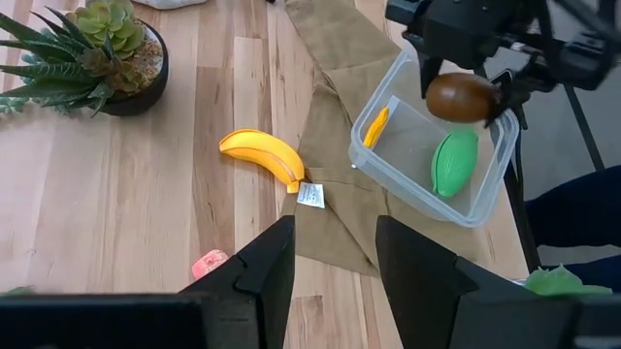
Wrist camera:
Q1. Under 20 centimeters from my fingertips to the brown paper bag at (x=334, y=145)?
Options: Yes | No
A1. No

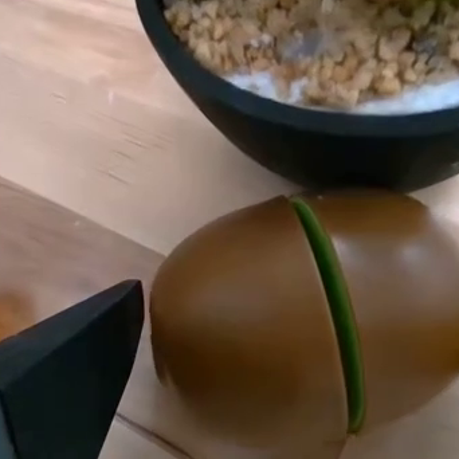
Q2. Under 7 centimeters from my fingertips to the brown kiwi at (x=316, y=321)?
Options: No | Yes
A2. Yes

